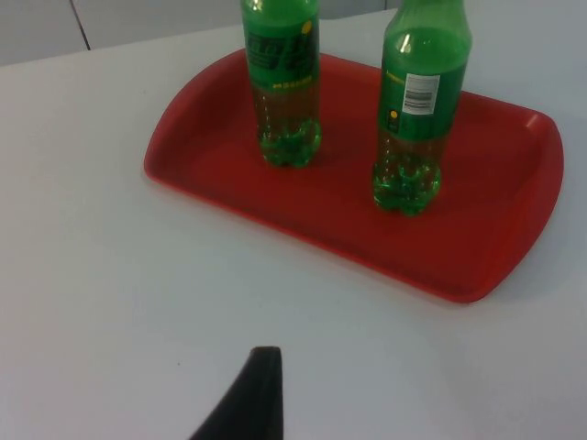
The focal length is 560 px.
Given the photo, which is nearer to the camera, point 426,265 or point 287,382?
point 287,382

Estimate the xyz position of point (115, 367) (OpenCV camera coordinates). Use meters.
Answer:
(-0.138, 0.104, 0.429)

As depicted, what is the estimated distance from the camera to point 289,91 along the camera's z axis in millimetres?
482

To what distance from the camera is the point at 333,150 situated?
1.870 ft

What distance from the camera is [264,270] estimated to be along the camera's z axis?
48.0cm

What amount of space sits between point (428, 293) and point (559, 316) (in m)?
0.100

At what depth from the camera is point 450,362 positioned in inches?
16.57

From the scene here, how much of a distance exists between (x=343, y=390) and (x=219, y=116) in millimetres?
333

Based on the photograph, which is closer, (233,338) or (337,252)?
(233,338)

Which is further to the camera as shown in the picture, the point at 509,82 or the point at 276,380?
the point at 509,82

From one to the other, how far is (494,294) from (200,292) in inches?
9.47

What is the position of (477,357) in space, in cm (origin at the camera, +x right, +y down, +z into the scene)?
(13.5, 9.5, 42.3)

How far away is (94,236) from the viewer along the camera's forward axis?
0.512 m

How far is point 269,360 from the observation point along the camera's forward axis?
108mm

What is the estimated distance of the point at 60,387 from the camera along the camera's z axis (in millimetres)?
420

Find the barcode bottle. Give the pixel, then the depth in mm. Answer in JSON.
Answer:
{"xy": [417, 110], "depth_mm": 416}

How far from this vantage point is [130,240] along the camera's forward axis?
1.663ft

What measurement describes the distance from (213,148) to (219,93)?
7.5 centimetres

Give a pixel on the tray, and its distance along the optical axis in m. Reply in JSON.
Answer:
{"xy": [495, 203], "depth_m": 0.518}
